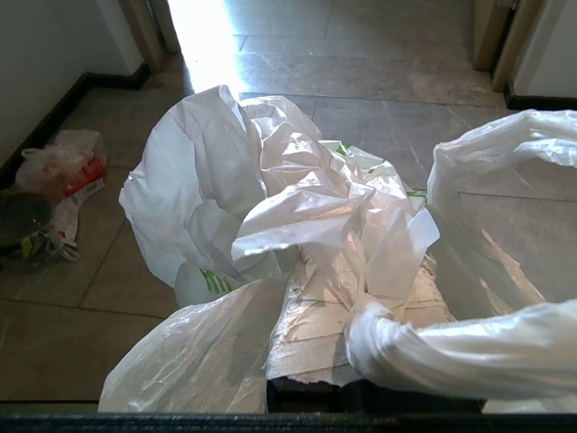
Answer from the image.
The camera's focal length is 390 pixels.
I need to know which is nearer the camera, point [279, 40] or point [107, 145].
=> Of point [279, 40] and point [107, 145], the camera is closer to point [107, 145].
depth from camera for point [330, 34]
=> Point [330, 34] sits 148.8 cm from the camera.
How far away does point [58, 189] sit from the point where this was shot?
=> From the lens, point [58, 189] is about 97.4 cm away.
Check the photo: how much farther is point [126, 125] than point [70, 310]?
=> In this image, point [126, 125] is behind point [70, 310] by roughly 37.1 cm.
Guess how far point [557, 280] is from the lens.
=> Relative to the camera, point [557, 280] sits at a depth of 77.7 cm.
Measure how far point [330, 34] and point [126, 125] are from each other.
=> As the crow flies, point [330, 34] to point [126, 125] is 82.3 cm.
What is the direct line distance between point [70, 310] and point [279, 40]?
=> Point [70, 310] and point [279, 40] are 114.9 cm apart.
